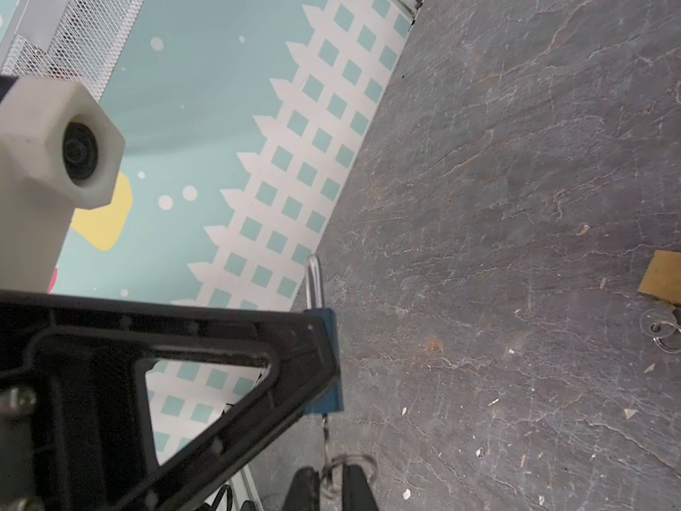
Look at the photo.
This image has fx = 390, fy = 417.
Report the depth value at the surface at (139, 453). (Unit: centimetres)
10.3
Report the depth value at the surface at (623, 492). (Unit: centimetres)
19.7
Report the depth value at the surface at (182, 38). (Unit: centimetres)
56.2
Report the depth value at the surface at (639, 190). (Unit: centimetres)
25.1
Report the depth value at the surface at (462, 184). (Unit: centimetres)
38.8
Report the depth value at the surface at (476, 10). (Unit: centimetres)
49.1
